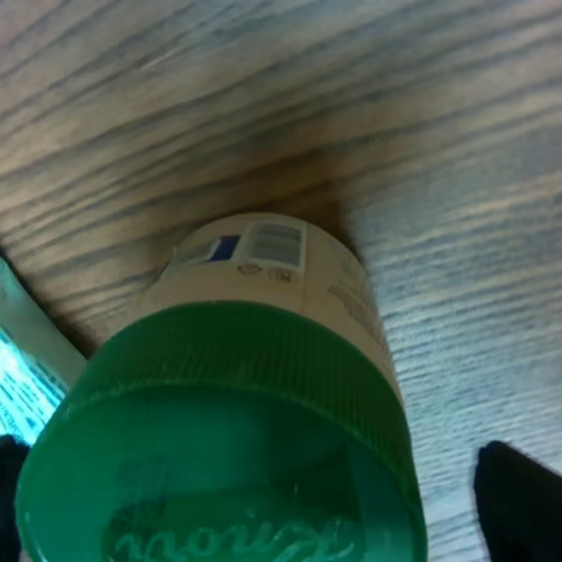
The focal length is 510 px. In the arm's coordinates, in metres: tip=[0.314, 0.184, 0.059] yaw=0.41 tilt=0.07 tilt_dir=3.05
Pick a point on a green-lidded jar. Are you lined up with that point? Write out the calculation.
Green-lidded jar: pixel (222, 453)
Going straight down, the gripper lands at: (278, 308)
Offset right in the image ≈ -0.003 m
Offset up in the image ≈ 0.020 m (measured parallel to the ground, though from here the point appears below the landing spot)
Image right, in the arm's axes = (cos(yaw), sin(yaw)) = (cos(0.41), sin(0.41)) = (0.917, 0.399)
Image up, in the arm's axes = (-sin(yaw), cos(yaw)) = (-0.399, 0.917)
Move = offset right · image right + offset up · image up = -0.003 · (0.917, 0.399) + 0.020 · (-0.399, 0.917) = (-0.011, 0.017) m
New position = tip + move = (0.314, 0.184) + (-0.011, 0.017) = (0.303, 0.201) m
Length of the move = √((-0.011)² + 0.017²) = 0.02025 m
Lined up (within 0.02 m)? 0.02025 ≥ 0.02, so no
